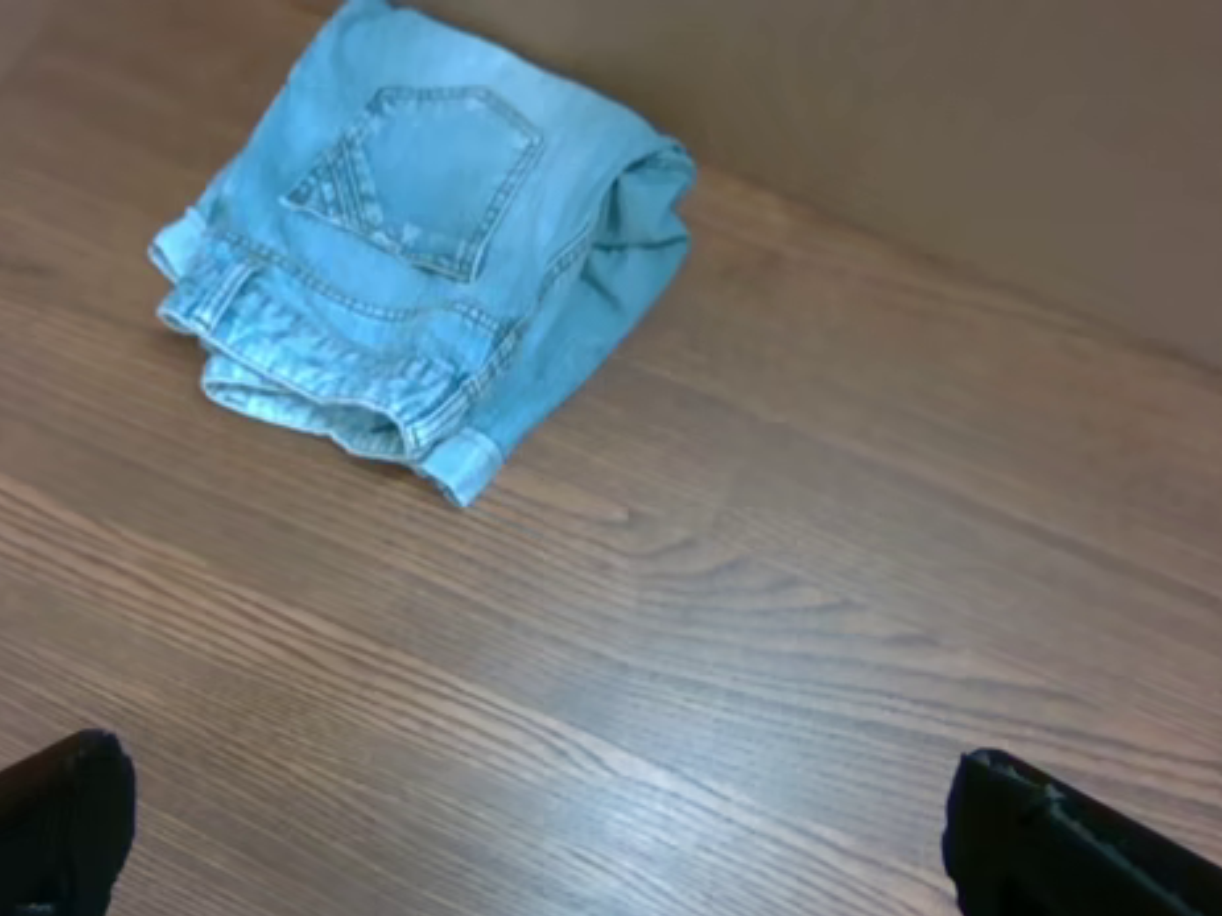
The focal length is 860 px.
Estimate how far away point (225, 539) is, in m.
0.454
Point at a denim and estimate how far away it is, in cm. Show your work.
Pixel: (423, 254)
Edge pixels: (282, 424), (557, 77)
Span in pixels = √((557 - 282)² + (424 - 77)²) = 443 px
True span ≈ 26.8 cm
Distance from the camera = focal length · true span / span in pixels = 860 · 26.8 / 443 = 52.0 cm
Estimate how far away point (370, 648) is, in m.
0.442
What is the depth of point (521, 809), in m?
0.422
